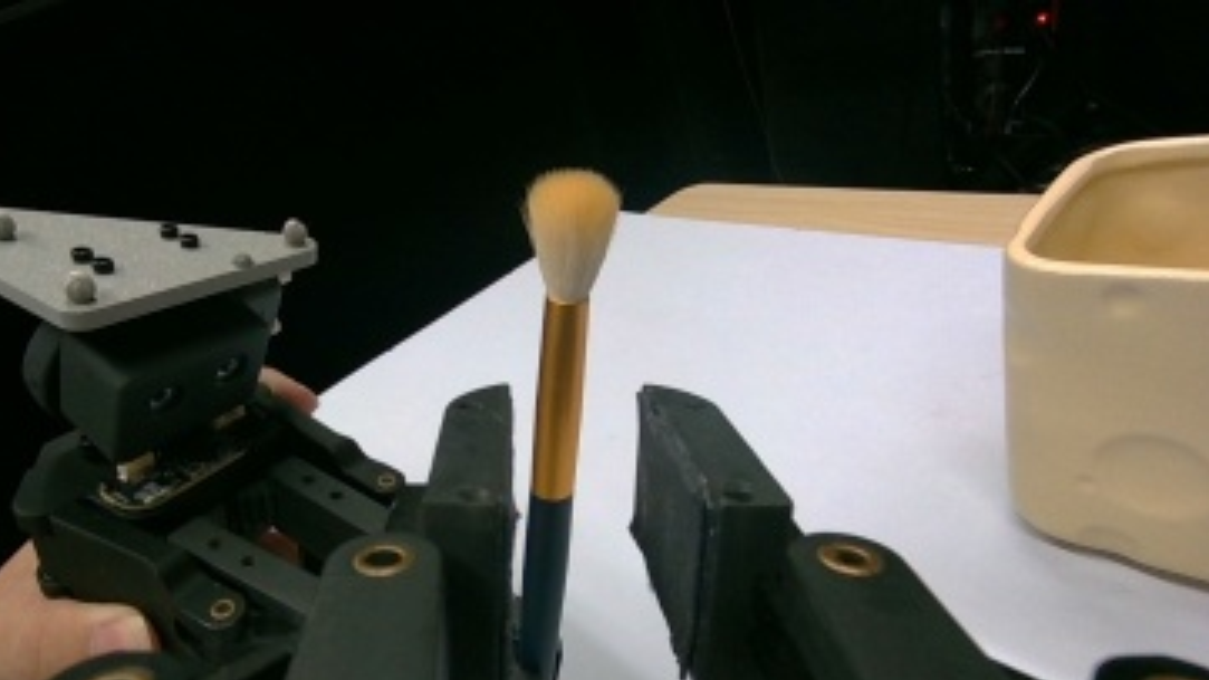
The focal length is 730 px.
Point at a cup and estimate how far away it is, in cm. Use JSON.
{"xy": [1130, 353], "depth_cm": 18.8}
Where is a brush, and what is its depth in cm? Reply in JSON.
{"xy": [560, 403], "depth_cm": 9.7}
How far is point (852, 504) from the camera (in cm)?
29.4
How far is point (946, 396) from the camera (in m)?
0.323
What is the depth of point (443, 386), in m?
0.502
